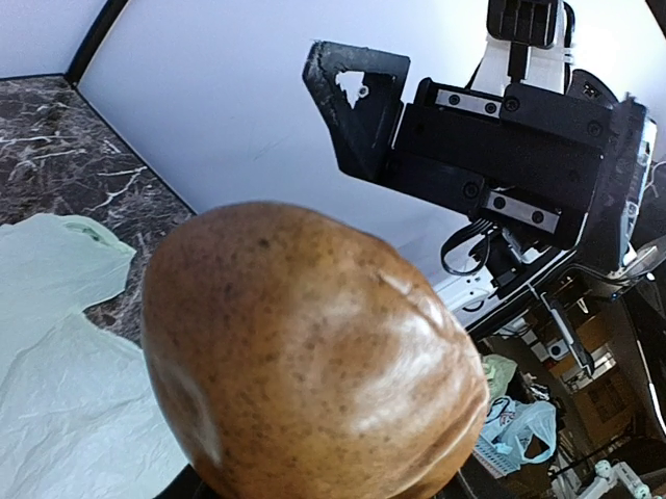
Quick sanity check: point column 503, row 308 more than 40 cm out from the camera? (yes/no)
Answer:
Yes
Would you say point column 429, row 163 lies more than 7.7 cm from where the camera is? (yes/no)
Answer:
Yes
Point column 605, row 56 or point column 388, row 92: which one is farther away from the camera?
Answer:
Point column 605, row 56
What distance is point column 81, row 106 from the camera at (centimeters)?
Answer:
Approx. 53.0 cm
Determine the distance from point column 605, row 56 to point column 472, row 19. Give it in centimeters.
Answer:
Approx. 26.8 cm
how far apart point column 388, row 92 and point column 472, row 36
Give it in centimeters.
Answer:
Approx. 48.8 cm
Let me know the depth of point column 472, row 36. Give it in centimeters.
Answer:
Approx. 48.7 cm
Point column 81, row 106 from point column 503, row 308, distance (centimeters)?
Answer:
Approx. 93.0 cm
